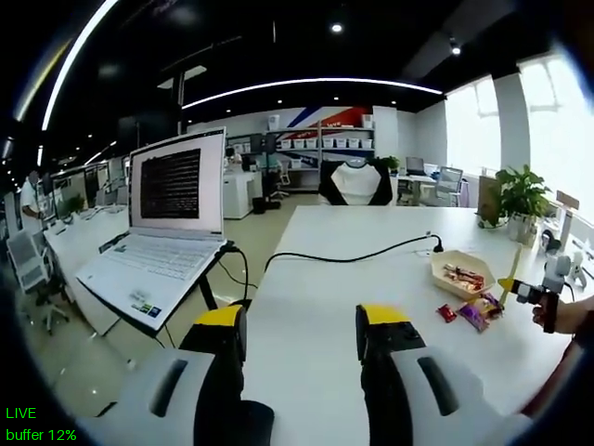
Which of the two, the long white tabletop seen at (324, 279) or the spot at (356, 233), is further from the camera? The spot at (356, 233).
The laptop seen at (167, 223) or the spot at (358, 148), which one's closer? The laptop seen at (167, 223).
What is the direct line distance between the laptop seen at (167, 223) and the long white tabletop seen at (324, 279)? ~0.40 m.
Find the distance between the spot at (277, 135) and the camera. ~4.88 m.
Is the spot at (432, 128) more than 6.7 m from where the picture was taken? No.
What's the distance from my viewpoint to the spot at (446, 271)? ~0.41 m.
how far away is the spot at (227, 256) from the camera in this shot ~2.08 m.
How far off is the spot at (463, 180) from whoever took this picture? ~2.55 m.
